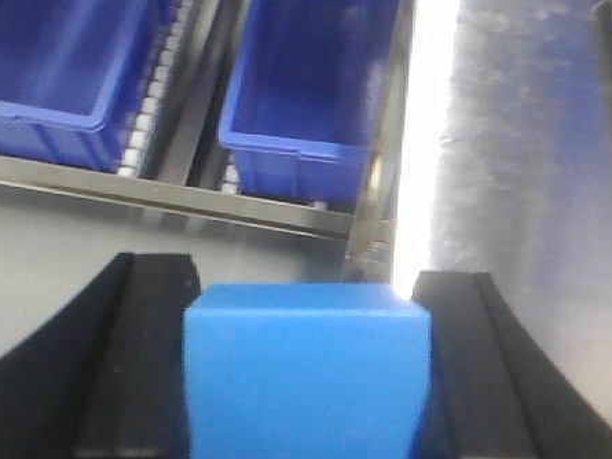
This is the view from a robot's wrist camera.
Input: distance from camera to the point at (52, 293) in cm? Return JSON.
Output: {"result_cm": 111.9}
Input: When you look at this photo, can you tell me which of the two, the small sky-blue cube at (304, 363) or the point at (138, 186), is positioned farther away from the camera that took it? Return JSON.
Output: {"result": "point at (138, 186)"}
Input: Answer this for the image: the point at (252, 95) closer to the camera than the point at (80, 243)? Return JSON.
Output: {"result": true}
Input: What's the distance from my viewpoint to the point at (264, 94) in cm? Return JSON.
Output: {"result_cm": 102.0}
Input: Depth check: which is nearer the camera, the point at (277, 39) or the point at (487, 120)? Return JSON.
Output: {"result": "point at (487, 120)"}
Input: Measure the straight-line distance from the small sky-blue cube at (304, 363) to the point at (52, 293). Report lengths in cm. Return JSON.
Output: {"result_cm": 111.1}
